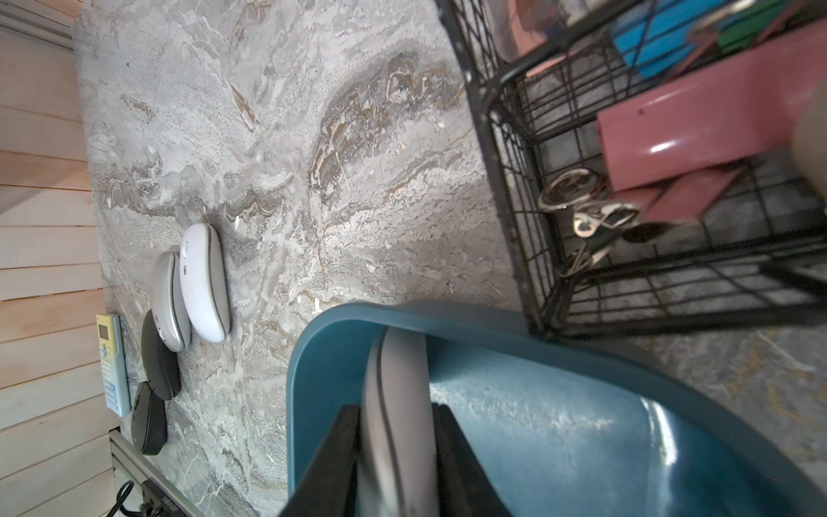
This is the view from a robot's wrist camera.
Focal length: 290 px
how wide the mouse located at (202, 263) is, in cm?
Probably around 4.2 cm.

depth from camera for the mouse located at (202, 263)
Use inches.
Roughly 10.5 in.

